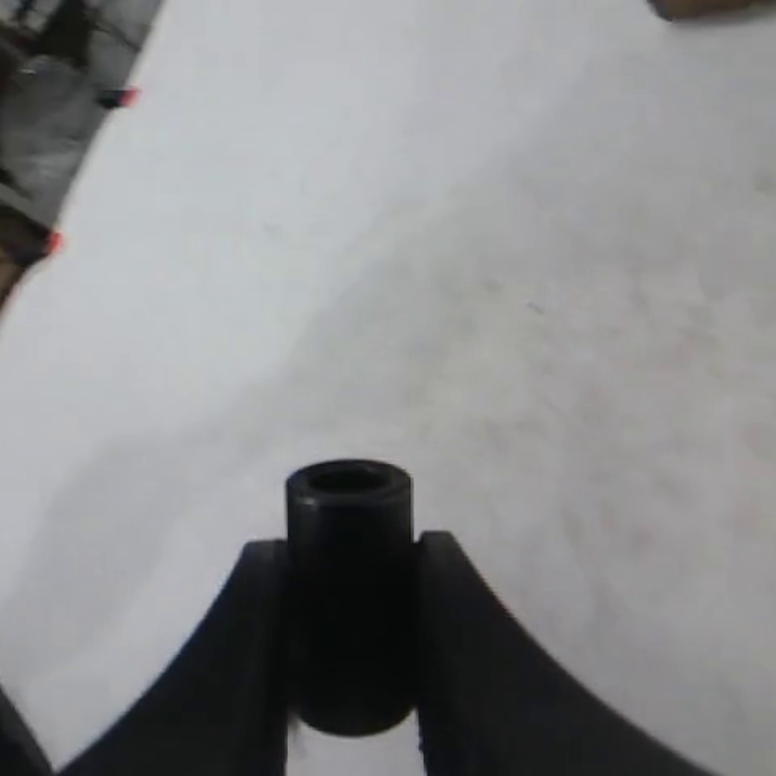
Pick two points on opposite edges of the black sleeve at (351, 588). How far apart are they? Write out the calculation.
Physical size ≈ 3.7 cm
Opposite edges: (351, 459), (351, 736)
Size in the image = 736 − 459 = 277 px
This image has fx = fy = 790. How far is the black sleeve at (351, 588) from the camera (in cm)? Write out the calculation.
Distance = focal length × physical size ÷ size in the image = 790 × 3.7 ÷ 277 = 10.6 cm
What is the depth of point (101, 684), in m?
0.36
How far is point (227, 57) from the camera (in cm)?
50.2
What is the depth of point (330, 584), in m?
0.10
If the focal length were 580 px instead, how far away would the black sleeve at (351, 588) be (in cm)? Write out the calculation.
Distance = focal length × physical size ÷ size in the image = 580 × 3.7 ÷ 277 = 7.7 cm
